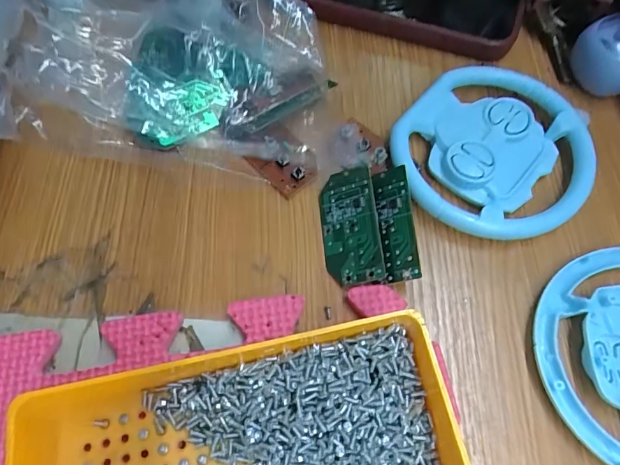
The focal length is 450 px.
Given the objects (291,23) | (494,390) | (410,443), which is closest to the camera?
(410,443)

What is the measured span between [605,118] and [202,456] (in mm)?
278

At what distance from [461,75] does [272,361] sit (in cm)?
19.2

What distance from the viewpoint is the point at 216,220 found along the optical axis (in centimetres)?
23.7

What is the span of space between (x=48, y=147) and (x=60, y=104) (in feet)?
0.08

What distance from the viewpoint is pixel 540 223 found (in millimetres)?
222

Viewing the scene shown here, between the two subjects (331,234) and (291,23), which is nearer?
(331,234)

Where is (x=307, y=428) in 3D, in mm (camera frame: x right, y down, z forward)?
(-1, 73, 168)

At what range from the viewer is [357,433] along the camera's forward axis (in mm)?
167

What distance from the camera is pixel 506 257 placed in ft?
0.75

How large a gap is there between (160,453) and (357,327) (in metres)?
0.09

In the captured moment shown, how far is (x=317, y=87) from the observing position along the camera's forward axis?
9.97 inches

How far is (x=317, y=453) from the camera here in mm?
167

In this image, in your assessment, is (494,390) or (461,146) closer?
(494,390)

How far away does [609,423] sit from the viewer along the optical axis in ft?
0.63

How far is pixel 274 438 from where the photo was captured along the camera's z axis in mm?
168

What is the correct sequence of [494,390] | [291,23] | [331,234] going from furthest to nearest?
1. [291,23]
2. [331,234]
3. [494,390]

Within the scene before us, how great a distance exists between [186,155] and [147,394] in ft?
0.41

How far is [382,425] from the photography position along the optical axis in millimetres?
168

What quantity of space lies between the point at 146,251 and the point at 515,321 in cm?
18.5

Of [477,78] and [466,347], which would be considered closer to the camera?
[466,347]

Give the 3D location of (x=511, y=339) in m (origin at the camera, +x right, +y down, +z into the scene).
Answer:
(0.095, 0.050, 0.211)

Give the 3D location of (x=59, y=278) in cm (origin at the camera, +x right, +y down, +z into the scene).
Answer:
(-12.4, 2.3, 22.3)
